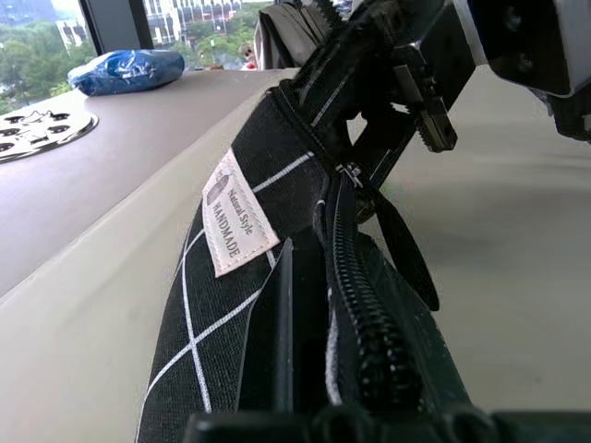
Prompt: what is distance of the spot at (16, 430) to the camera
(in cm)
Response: Around 14.2 cm

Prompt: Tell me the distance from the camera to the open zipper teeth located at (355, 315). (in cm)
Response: Around 6.2 cm

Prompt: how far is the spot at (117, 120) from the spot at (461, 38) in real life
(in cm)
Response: Around 46.6 cm

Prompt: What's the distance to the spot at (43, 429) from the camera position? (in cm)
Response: Around 14.1 cm

